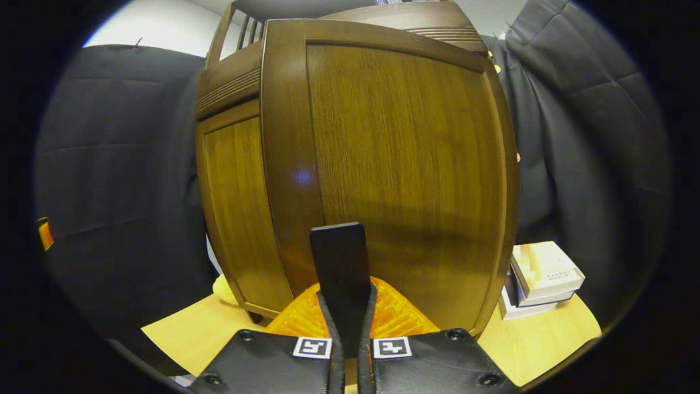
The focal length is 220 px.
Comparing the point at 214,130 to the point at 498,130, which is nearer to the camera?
the point at 498,130

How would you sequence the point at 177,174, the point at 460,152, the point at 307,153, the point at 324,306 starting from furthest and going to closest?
1. the point at 177,174
2. the point at 460,152
3. the point at 307,153
4. the point at 324,306

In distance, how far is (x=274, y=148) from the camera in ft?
0.457

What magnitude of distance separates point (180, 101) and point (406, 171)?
1.285 meters

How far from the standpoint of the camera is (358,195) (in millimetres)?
163

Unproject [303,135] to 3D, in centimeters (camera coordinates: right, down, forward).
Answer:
(-3.3, -4.9, 14.4)

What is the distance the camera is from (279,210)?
5.69 inches

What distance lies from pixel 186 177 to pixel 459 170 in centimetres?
110.8

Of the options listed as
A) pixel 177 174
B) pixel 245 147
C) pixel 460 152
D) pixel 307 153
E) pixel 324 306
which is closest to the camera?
pixel 324 306

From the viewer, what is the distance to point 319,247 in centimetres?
11.2

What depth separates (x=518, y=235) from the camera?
0.769m

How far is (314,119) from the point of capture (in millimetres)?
147

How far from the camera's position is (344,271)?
0.113 meters

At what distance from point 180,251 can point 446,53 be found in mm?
1157

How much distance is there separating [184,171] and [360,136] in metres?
1.055

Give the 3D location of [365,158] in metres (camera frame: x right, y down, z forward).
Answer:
(0.012, -0.033, 0.159)

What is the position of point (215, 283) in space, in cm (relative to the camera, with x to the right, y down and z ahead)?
(-44.3, 33.2, 55.7)

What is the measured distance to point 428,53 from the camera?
5.90 inches

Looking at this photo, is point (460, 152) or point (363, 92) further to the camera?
point (460, 152)

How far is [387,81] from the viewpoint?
14.9cm

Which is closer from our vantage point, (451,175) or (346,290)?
(346,290)

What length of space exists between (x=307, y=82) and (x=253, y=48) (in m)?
0.307
